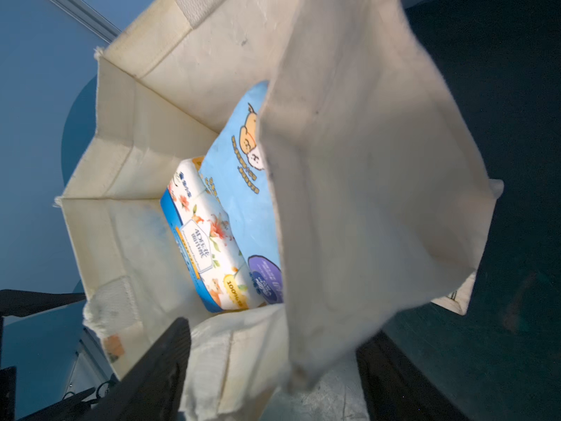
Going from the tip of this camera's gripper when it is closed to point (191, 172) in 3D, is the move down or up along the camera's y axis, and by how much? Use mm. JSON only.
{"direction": "up", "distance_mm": 84}

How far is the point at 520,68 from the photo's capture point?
0.950ft

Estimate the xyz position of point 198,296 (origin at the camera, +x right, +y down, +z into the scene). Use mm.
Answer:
(-90, 87, 257)

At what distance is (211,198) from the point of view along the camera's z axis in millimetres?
224

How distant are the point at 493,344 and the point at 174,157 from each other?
0.38 meters

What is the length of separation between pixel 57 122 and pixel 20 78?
0.10 metres

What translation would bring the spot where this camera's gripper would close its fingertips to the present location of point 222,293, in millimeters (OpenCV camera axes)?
(-51, 27, 131)

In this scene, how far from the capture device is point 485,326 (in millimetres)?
257

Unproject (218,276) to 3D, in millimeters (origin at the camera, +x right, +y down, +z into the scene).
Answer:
(-62, 60, 229)

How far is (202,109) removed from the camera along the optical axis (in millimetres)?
265

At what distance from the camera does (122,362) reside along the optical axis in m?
0.19

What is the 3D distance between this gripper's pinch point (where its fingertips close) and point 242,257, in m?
0.12

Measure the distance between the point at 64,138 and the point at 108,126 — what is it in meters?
0.53

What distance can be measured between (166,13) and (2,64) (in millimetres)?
602

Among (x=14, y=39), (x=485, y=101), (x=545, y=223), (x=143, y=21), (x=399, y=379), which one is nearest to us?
(x=399, y=379)

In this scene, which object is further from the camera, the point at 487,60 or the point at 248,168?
the point at 487,60

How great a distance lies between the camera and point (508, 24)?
1.002 feet

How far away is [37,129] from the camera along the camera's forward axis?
512 millimetres

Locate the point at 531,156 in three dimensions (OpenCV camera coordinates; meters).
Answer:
(0.267, -0.053, 0.268)

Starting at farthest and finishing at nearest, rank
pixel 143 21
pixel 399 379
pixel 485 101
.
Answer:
pixel 485 101
pixel 143 21
pixel 399 379

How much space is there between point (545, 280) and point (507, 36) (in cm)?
27.0

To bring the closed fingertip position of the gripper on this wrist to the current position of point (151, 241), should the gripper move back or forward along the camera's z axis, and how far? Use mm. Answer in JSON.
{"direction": "forward", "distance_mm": 161}

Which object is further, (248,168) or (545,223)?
(545,223)

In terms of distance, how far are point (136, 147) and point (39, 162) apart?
20.82 inches

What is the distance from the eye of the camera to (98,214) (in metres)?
0.23

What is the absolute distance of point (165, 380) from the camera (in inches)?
3.33

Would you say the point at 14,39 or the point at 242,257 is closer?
the point at 242,257
